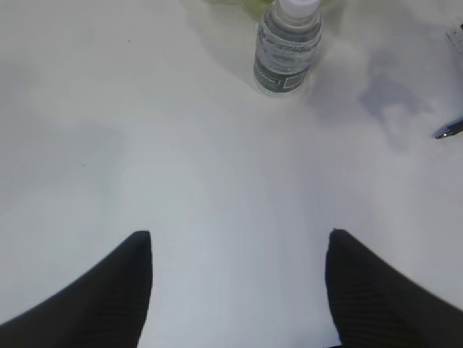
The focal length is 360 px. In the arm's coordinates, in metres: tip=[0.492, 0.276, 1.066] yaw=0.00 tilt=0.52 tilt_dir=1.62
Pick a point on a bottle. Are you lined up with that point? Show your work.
Bottle: at (290, 25)
Where the gripper would land: (241, 228)
Offset right in the picture ≈ 0.038 m
Offset up in the picture ≈ 0.166 m
Picture right, in the arm's axes = (cos(yaw), sin(yaw)) = (cos(0.00), sin(0.00)) = (1.000, 0.000)
Picture up, in the arm's axes = (-sin(yaw), cos(yaw)) = (0.000, 1.000)
Move = offset right * picture right + offset up * picture up = 0.038 * (1.000, 0.000) + 0.166 * (0.000, 1.000) = (0.038, 0.166) m
Goal = tip + move = (0.492, 0.276) + (0.038, 0.166) = (0.530, 0.442) m
Length of the move = sqrt(0.038^2 + 0.166^2) = 0.170 m
Lined up (within 0.02 m)? 0.170 >= 0.02, so no
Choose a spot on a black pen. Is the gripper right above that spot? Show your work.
Black pen: at (449, 130)
Where the gripper would land: (241, 228)
Offset right in the picture ≈ 0.237 m
Offset up in the picture ≈ 0.115 m
Picture right, in the arm's axes = (cos(yaw), sin(yaw)) = (cos(0.00), sin(0.00)) = (1.000, 0.000)
Picture up, in the arm's axes = (-sin(yaw), cos(yaw)) = (0.000, 1.000)
Move = offset right * picture right + offset up * picture up = 0.237 * (1.000, 0.000) + 0.115 * (0.000, 1.000) = (0.237, 0.115) m
Goal = tip + move = (0.492, 0.276) + (0.237, 0.115) = (0.729, 0.391) m
Length of the move = sqrt(0.237^2 + 0.115^2) = 0.263 m
Lined up (within 0.02 m)? 0.263 >= 0.02, so no
